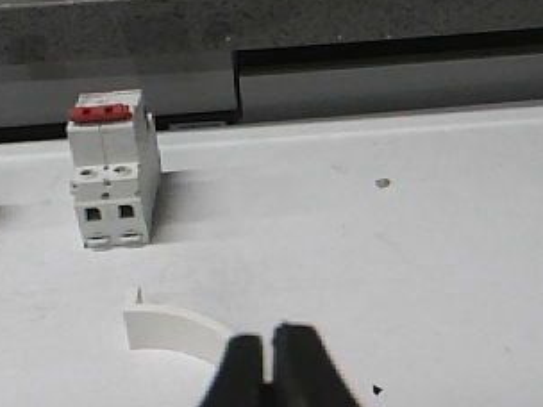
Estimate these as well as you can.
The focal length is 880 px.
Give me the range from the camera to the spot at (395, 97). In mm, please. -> Approx. 589 millimetres
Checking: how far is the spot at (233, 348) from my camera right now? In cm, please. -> Approx. 10.6 centimetres
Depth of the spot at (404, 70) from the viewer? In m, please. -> Approx. 0.579 metres
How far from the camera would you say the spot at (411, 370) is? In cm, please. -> Approx. 37.6 centimetres
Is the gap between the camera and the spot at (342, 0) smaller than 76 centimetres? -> Yes
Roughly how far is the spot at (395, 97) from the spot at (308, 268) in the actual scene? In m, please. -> Approx. 0.188 metres
